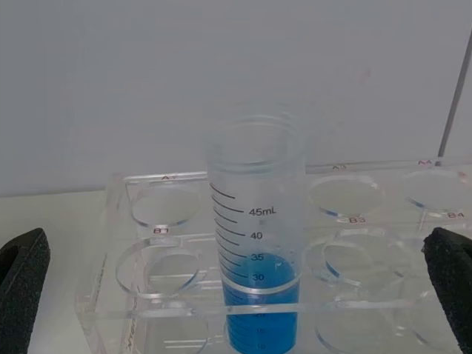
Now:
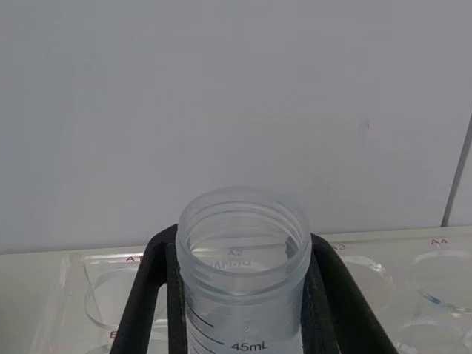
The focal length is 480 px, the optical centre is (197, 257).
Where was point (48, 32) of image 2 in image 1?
out of view
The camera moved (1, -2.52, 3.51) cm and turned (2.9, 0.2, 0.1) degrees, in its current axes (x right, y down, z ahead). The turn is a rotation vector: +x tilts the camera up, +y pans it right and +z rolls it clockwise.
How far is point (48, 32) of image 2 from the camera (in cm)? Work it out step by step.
Match in image 1: out of view, so can't triangulate
Depth by eye ≈ 22.7 cm
